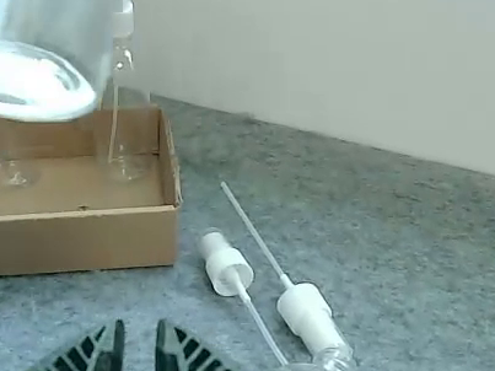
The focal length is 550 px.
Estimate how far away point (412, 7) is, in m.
0.386
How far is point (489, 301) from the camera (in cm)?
29.9
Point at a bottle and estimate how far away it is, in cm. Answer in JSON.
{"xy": [120, 154], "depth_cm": 41.7}
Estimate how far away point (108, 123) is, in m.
0.399
